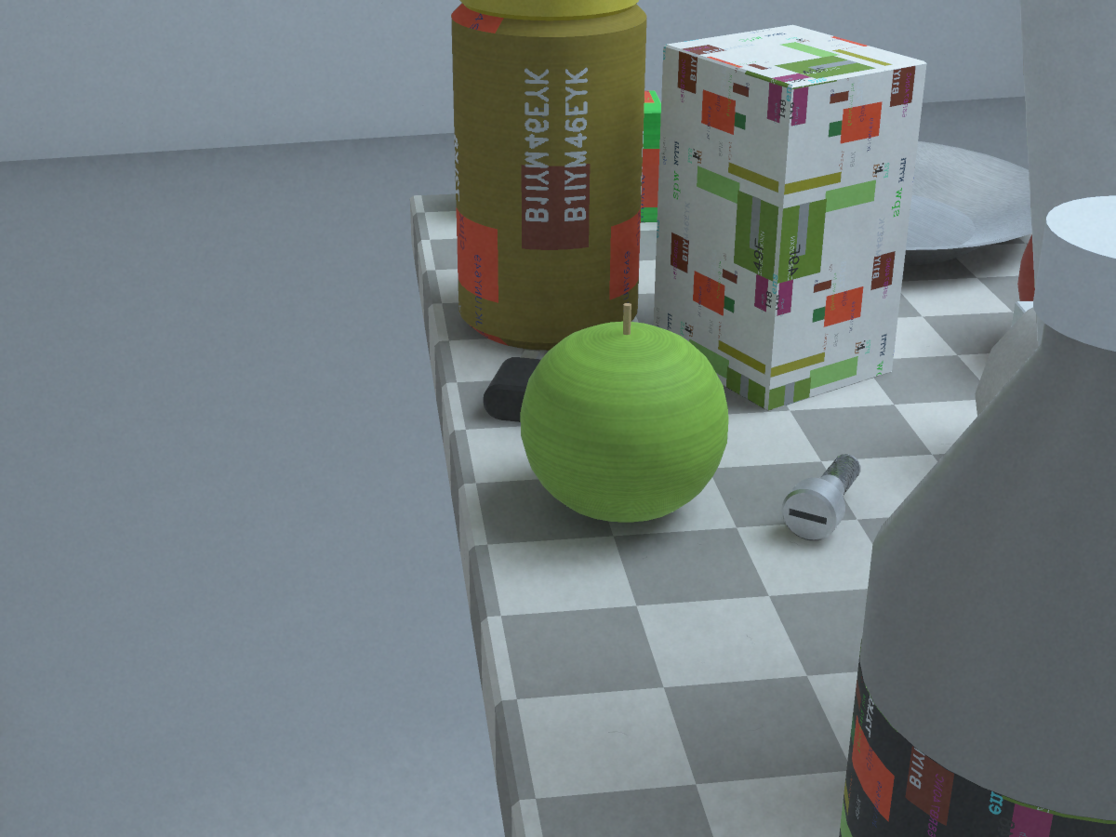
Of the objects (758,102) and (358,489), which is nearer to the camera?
(758,102)

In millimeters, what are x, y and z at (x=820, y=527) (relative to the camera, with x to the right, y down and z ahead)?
(86, 36, 502)

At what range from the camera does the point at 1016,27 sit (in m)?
3.672

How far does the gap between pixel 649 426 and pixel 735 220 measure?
0.133 metres

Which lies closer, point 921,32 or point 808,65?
point 808,65

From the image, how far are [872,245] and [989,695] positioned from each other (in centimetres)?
39.0

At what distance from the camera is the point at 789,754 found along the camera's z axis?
1.342 ft

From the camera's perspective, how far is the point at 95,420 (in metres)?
2.157

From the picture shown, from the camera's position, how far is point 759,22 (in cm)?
351.1

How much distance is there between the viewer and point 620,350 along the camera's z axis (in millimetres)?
491

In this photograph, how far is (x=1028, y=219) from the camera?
748 millimetres

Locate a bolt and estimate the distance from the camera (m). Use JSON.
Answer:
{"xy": [820, 500], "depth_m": 0.498}

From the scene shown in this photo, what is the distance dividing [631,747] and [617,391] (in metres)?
0.119

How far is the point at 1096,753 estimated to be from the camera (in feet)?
0.705

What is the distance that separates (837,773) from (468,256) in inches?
12.05

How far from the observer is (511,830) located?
396 millimetres

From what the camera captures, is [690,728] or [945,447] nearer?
[690,728]

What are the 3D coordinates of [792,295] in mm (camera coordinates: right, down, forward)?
(88, -46, 576)
